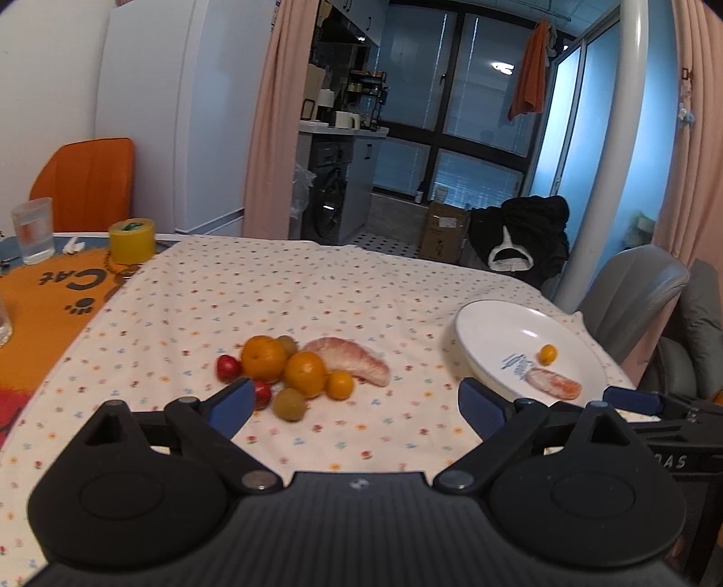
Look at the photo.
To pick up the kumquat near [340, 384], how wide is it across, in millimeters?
I'd estimate 25 millimeters.

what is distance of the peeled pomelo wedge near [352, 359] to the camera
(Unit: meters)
It's about 0.318 meters away.

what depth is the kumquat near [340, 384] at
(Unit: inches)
Somewhere near 11.1 inches.

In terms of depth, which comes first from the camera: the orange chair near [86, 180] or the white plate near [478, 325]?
The white plate is nearer the lens.

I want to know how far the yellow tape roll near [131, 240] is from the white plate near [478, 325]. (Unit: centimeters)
The distance is about 50.0 centimeters.

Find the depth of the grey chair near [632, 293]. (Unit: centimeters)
Looks like 90.5 centimeters.

